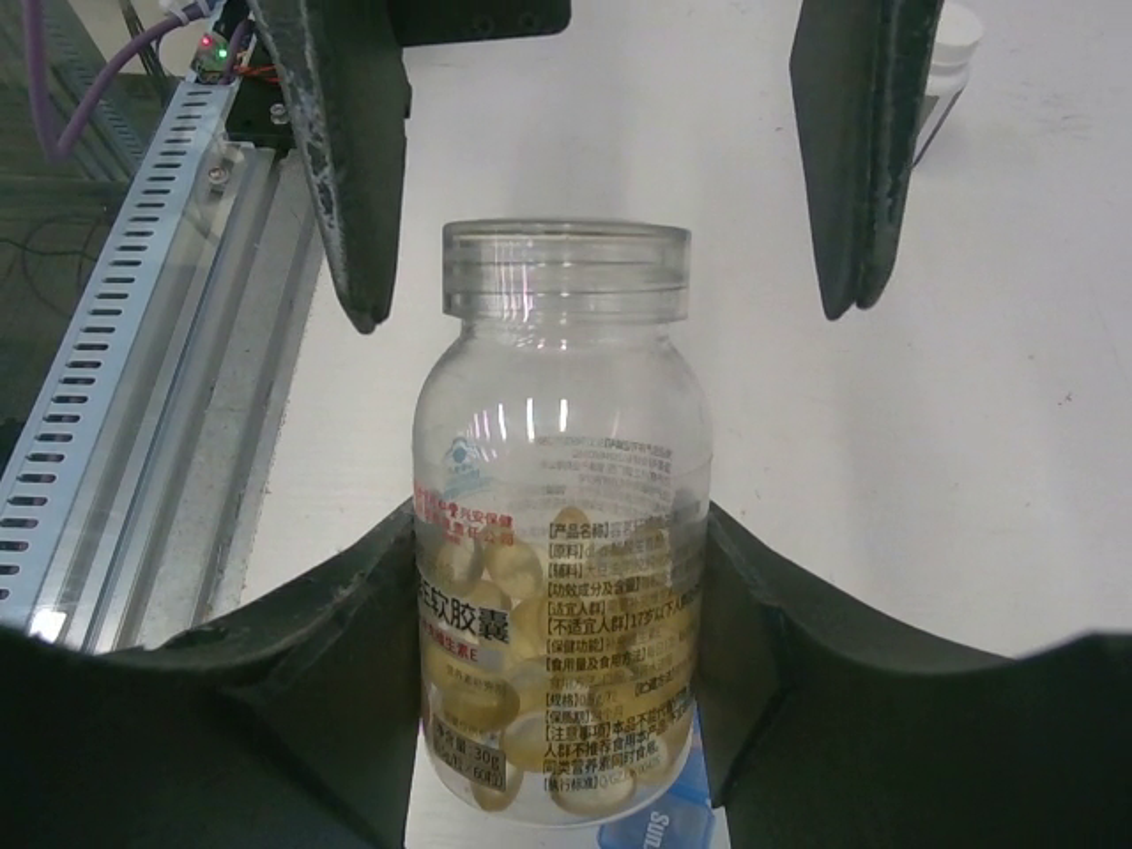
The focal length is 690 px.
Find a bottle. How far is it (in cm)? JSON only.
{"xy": [563, 425], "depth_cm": 9.5}
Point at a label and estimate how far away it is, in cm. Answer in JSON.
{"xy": [478, 761], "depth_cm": 10.8}
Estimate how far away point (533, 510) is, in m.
0.096
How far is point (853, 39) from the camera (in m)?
0.104
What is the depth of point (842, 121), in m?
0.110
